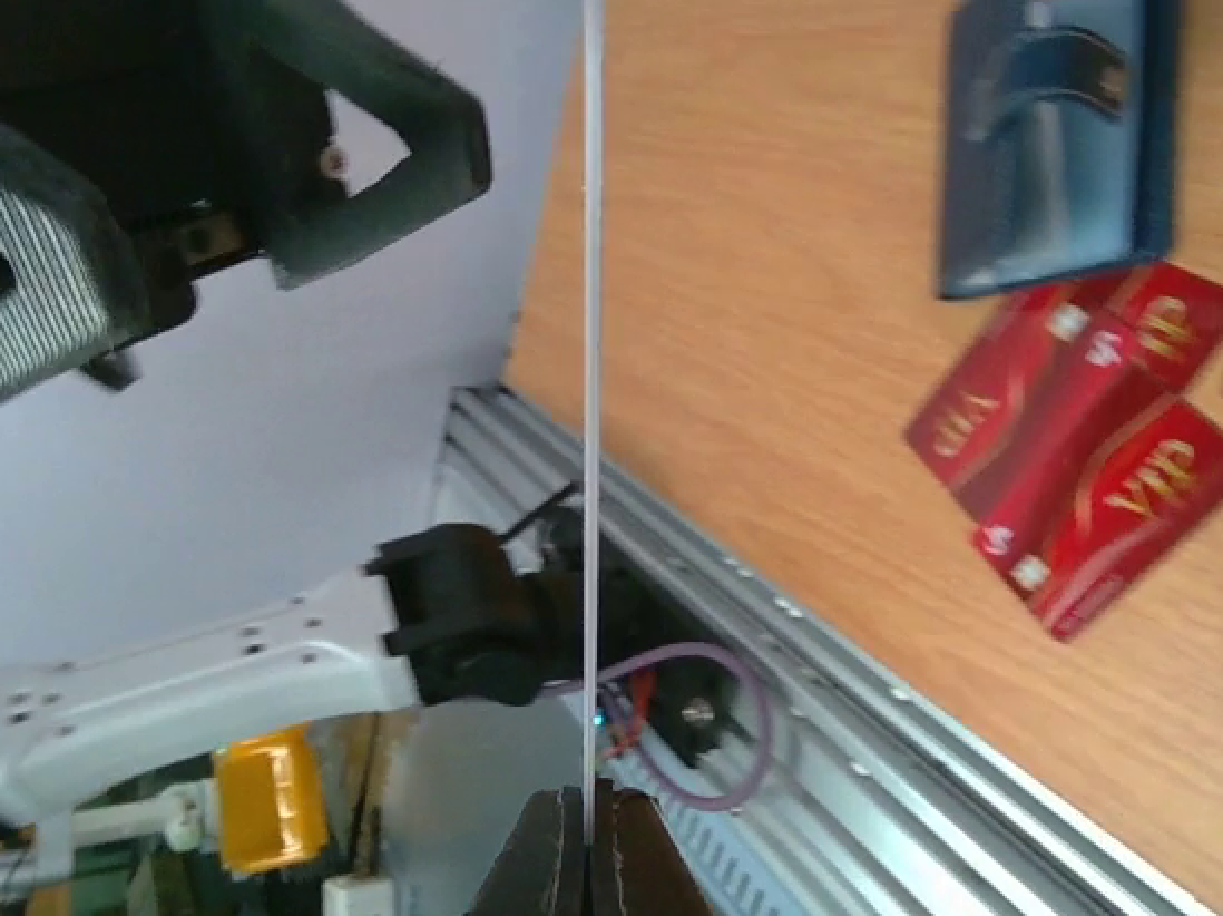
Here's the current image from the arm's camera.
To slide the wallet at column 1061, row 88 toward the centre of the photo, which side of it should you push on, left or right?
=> right
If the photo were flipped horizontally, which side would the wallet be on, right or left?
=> left
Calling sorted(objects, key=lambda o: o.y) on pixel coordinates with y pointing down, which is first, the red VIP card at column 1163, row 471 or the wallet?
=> the wallet
